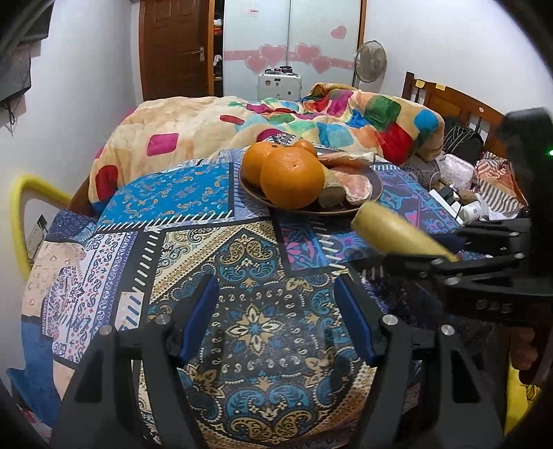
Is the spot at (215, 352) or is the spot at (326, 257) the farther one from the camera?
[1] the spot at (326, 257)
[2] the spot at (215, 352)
[1] the spot at (326, 257)
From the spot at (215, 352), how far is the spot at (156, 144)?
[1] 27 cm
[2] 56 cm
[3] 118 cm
[2] 56 cm
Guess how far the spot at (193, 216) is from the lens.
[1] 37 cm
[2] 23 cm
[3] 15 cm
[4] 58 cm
[2] 23 cm
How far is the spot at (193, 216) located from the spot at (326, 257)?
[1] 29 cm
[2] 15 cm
[2] 15 cm
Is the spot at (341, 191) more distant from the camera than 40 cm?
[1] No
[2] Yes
[1] No
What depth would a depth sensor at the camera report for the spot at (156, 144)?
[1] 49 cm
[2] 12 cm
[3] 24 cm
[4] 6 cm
[1] 49 cm
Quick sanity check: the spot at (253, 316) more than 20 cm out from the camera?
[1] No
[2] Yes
[1] No
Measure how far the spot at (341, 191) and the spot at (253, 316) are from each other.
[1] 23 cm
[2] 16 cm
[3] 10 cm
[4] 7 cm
[2] 16 cm
